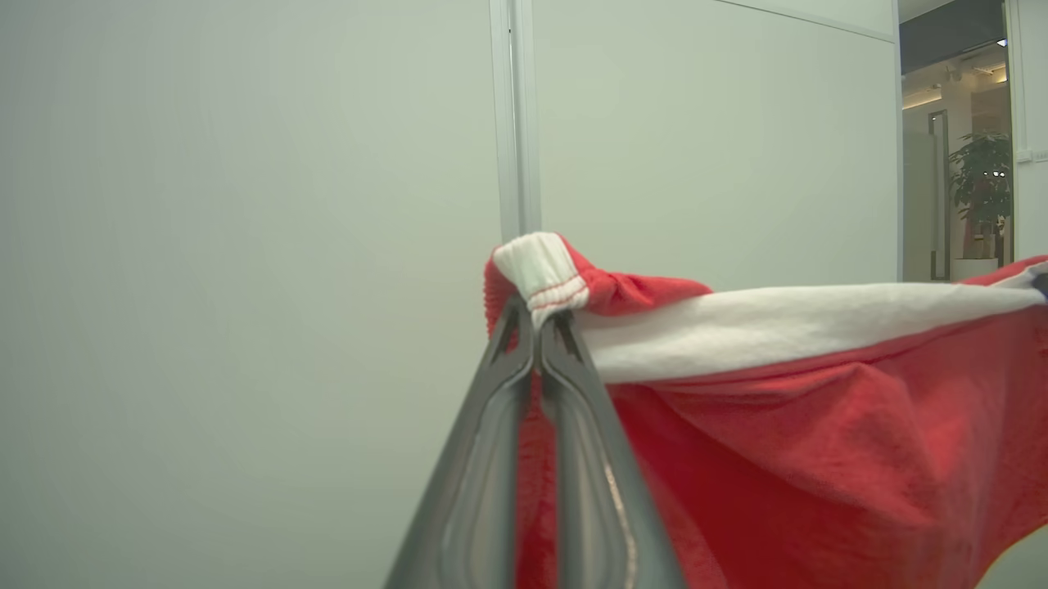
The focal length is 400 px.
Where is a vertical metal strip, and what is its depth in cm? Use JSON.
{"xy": [523, 118], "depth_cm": 66.3}
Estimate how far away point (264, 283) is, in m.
0.541
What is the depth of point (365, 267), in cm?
58.2
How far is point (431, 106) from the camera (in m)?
0.607
